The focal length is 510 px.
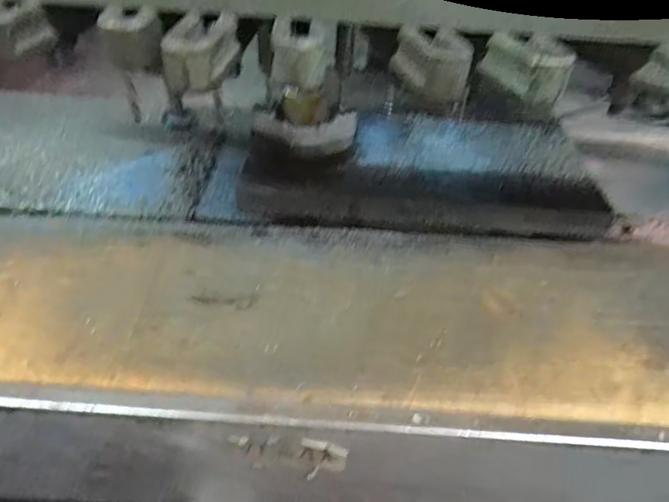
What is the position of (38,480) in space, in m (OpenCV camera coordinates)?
(-0.225, 0.175, 0.390)

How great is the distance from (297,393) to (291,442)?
1.34 inches

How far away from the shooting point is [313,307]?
0.411m

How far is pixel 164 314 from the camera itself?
1.334 ft

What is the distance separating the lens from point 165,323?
40.1cm

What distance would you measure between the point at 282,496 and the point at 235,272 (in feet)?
0.618

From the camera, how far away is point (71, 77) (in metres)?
1.023

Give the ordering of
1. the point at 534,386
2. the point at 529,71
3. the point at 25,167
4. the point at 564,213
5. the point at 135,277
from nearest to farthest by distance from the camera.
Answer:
1. the point at 529,71
2. the point at 534,386
3. the point at 135,277
4. the point at 564,213
5. the point at 25,167

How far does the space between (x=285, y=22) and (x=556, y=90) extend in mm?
161

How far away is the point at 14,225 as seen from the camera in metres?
0.495

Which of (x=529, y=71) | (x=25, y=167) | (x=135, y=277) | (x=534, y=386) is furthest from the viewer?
(x=25, y=167)

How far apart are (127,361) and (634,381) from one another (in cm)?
36.7

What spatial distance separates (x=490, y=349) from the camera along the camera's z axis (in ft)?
1.266

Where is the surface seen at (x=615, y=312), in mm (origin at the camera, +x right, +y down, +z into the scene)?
(224, 49, 408)

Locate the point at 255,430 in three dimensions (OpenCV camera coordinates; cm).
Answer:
(-5.1, 11.5, 32.9)

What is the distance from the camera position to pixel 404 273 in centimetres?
43.5

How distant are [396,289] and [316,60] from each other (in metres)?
0.204

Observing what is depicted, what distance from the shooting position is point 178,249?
1.492 feet

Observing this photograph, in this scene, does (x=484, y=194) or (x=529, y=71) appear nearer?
(x=529, y=71)

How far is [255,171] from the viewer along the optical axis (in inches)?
19.84

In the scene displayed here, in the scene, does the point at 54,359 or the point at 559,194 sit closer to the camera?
the point at 54,359

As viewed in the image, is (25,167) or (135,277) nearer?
(135,277)

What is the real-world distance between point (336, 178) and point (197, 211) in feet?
0.505
